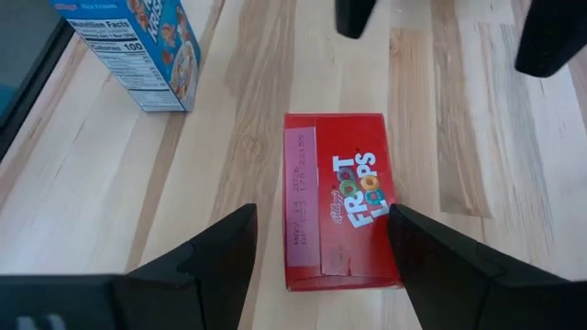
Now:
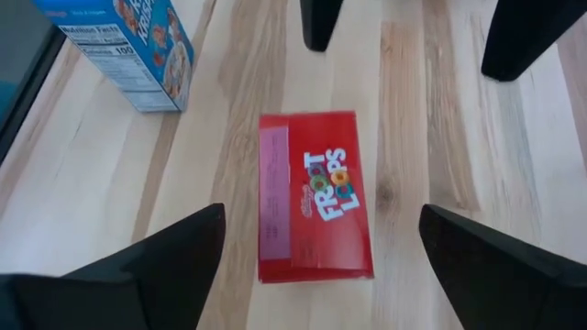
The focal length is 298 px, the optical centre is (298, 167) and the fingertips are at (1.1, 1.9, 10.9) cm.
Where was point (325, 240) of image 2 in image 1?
[355, 247]
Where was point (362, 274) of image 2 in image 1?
[395, 283]
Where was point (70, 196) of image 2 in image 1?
[69, 198]
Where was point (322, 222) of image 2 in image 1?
[352, 228]
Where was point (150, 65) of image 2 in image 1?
[159, 63]
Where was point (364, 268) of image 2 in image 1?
[395, 276]
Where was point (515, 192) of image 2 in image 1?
[527, 199]
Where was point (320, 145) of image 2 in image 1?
[349, 148]
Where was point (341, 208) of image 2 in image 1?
[371, 215]
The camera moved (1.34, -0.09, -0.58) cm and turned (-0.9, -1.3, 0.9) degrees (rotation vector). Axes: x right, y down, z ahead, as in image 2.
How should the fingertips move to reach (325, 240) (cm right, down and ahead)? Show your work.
Same point in image 1: (355, 247)
Lens distortion: small
With the camera's turn undone = (355, 247) rotated by (0.9, 1.3, -0.9) degrees = (363, 241)
Parallax in x = 363 − 325 = 38 px
Pixels from centre = 363 − 298 = 65 px
Depth = (focal length × move right − pixels from centre × move ahead) ÷ parallax = (298 × 1.34 − 65 × (-0.58)) ÷ 38 = (399.32 − (-37.7)) ÷ 38 = 437.02 ÷ 38 = 11.5 cm
Right of the camera = (x − centre x) × depth ÷ focal length = (325 − 298) × 11.5 ÷ 298 = 1.0 cm
Down from the camera = (y − centre y) × depth ÷ focal length = (240 − 167) × 11.5 ÷ 298 = 2.8 cm
Offset = (right, down, depth) − fingertips = (1.0, 2.8, 11.5) − (1.1, 1.9, 10.9) = (-0.1, 0.9, 0.6) cm
Would the fingertips close on that exact spot? maybe
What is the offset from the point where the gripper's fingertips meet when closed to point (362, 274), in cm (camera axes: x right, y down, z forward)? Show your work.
Same point in image 1: (395, 283)
Lens distortion: small
With the camera's turn undone = (395, 283) rotated by (0.9, 1.3, -0.9) degrees = (404, 277)
Parallax in x = 404 − 362 = 42 px
Pixels from centre = 404 − 298 = 106 px
Depth = (focal length × move right − pixels from centre × move ahead) ÷ parallax = (298 × 1.34 − 106 × (-0.58)) ÷ 42 = (399.32 − (-61.48)) ÷ 42 = 460.8 ÷ 42 = 11.0 cm
Right of the camera = (x − centre x) × depth ÷ focal length = (362 − 298) × 11.0 ÷ 298 = 2.4 cm
Down from the camera = (y − centre y) × depth ÷ focal length = (274 − 167) × 11.0 ÷ 298 = 3.9 cm
Offset = (right, down, depth) − fingertips = (2.4, 3.9, 11.0) − (1.1, 1.9, 10.9) = (1.3, 2.0, 0.1) cm
Would the fingertips close on that exact spot? no
